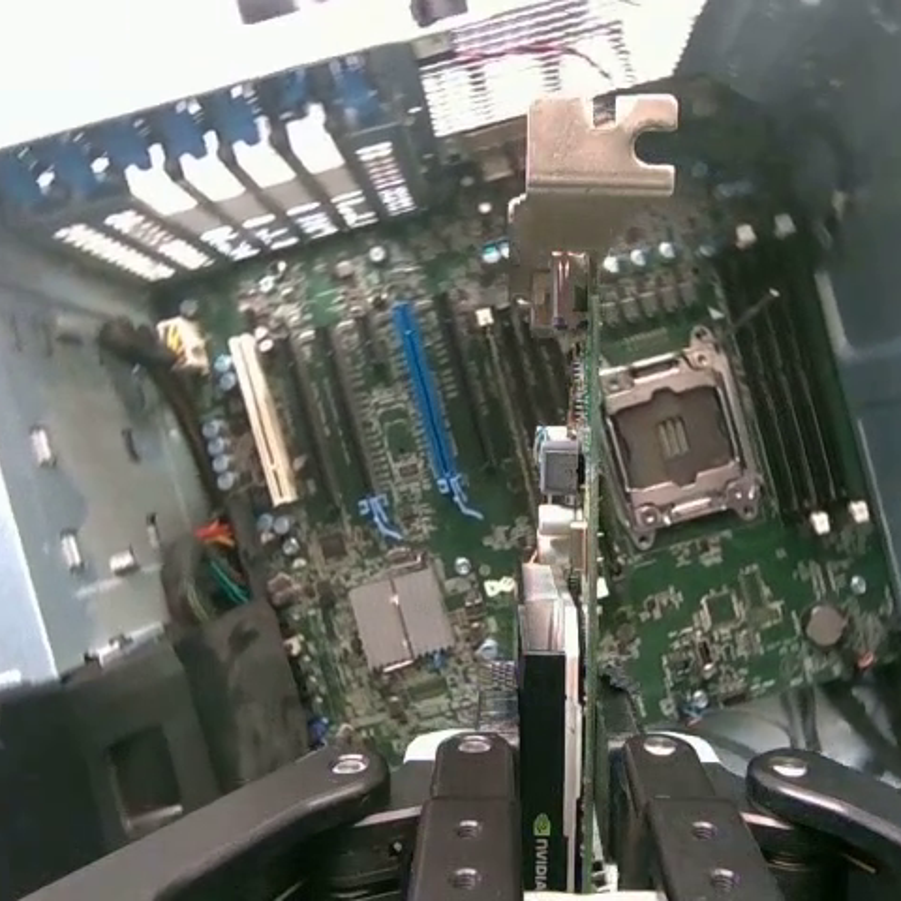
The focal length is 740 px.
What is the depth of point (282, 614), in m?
0.378
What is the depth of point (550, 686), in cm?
12.6
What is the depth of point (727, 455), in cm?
37.8
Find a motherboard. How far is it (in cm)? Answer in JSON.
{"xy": [383, 404], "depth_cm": 37.8}
